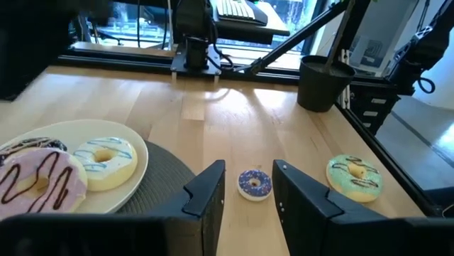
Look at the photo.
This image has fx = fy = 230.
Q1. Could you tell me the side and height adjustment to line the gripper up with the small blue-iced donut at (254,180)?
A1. Right: 25 millimeters, down: 122 millimeters.

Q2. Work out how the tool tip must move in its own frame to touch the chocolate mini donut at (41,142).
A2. Left: 261 millimeters, down: 63 millimeters, forward: 182 millimeters.

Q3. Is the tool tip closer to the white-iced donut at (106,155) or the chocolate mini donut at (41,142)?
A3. The white-iced donut.

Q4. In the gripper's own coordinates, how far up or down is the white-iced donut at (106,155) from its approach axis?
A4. Down: 80 millimeters.

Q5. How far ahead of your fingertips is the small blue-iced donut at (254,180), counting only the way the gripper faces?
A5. 184 millimeters.

